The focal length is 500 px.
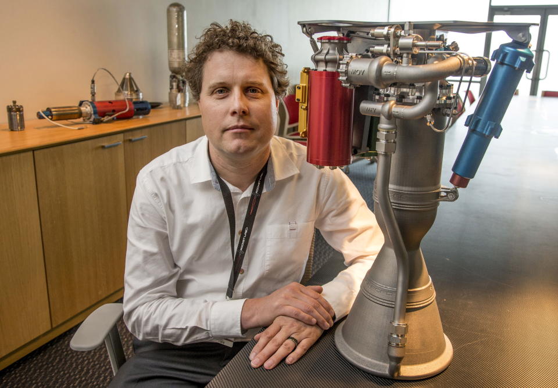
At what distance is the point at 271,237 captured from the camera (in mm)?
1335

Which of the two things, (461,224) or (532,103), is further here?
(532,103)

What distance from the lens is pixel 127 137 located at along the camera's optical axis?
2.59 metres

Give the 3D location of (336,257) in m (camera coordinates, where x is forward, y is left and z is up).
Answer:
(1.36, -0.16, -0.17)

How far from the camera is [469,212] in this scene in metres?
1.64

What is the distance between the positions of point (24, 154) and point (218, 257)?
1.15 metres

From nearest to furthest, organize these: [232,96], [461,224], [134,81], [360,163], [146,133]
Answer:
[232,96]
[461,224]
[146,133]
[134,81]
[360,163]

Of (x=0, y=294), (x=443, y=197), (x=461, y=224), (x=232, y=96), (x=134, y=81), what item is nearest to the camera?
(x=443, y=197)

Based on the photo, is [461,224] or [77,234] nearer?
[461,224]

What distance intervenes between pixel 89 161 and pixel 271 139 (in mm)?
1245

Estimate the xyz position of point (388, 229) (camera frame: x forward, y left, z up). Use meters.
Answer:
(0.76, -0.17, -0.05)

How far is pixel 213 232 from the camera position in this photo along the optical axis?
1342 mm

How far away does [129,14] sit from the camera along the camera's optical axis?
10.6 ft

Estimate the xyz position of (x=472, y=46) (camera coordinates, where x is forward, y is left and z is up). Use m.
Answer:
(9.23, -3.61, 2.75)

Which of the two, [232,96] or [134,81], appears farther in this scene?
[134,81]

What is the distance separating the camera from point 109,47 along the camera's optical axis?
123 inches

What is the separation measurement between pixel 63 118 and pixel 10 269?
83 cm

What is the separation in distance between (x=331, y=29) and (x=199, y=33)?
11.2 feet

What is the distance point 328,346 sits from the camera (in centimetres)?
89

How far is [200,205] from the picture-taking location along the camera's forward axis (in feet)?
4.37

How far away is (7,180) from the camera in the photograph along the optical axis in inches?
77.8

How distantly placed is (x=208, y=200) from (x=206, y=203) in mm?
10

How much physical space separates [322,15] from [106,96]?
13.6ft
